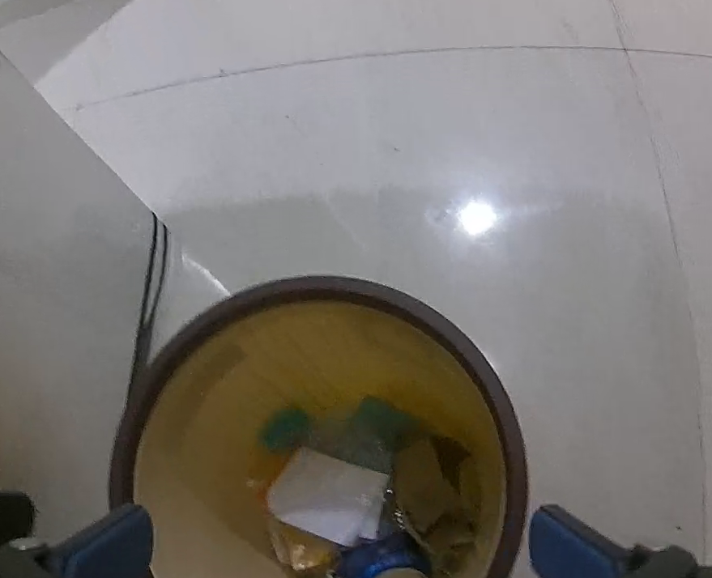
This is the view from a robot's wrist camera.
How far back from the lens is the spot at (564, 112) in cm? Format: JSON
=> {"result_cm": 67.8}
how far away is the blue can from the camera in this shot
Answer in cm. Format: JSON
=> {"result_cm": 41.7}
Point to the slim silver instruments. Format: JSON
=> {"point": null}
